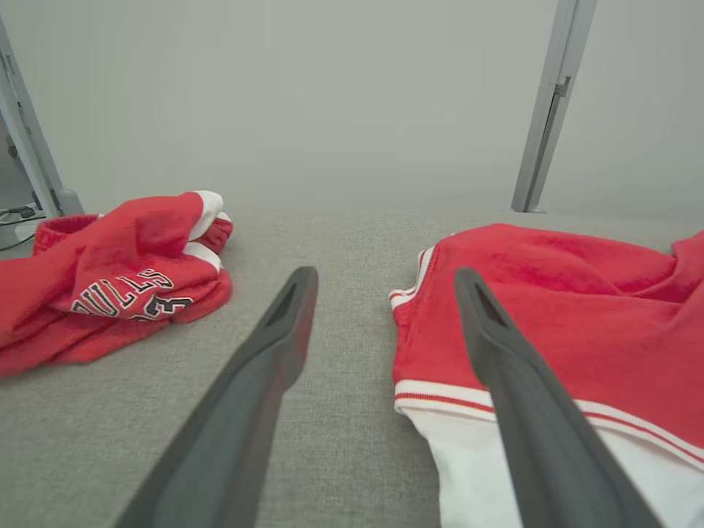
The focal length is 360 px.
Looking through the camera, the point at column 380, row 299 is about 28.3 cm away.
The camera sees the point at column 661, row 229 at a depth of 38.7 cm.
Going straight from the point at column 9, row 34 to the point at column 289, row 37 covers 51.8 cm.
In this image, the depth of the point at column 9, row 34 is roughly 66.8 cm.
The point at column 289, row 37 has a depth from the camera of 61.3 cm.
The segment joining the point at column 380, row 299 and the point at column 690, row 144 has a length of 77.6 cm.
distance from the point at column 301, row 41 to the point at column 661, row 229 is roughly 62.0 cm
